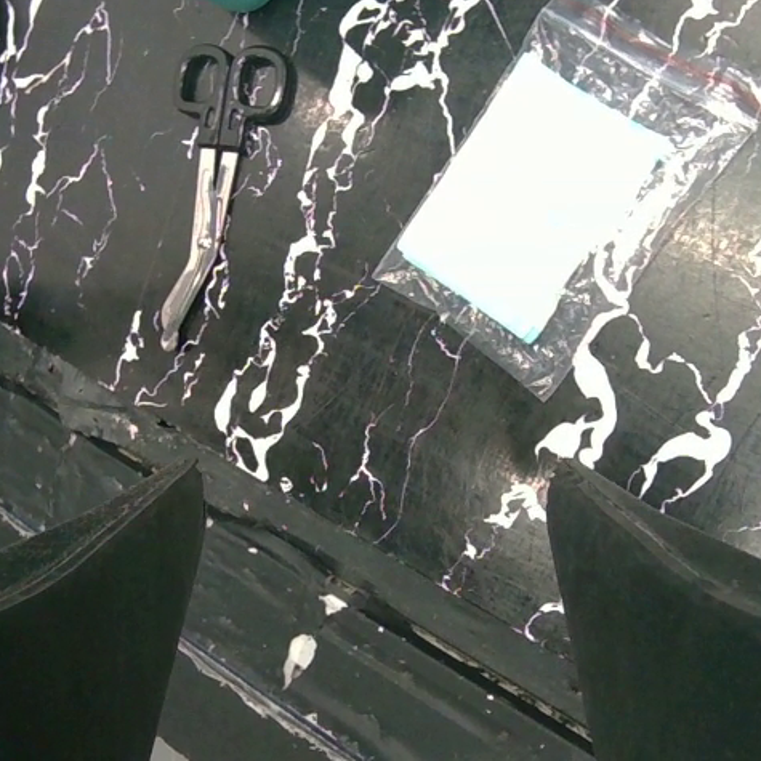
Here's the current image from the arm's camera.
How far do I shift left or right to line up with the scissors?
Left 6.4 cm.
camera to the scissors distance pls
31.7 cm.
